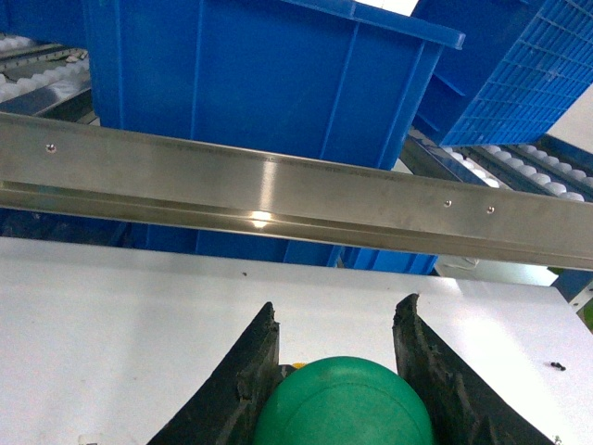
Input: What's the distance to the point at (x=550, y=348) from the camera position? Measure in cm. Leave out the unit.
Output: 49.6
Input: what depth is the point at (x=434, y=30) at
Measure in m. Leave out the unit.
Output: 0.328
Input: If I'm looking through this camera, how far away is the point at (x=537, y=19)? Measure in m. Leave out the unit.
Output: 0.508
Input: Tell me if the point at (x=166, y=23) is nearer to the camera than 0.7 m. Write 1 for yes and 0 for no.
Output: 1
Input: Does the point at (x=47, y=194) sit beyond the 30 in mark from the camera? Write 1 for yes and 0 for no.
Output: 0
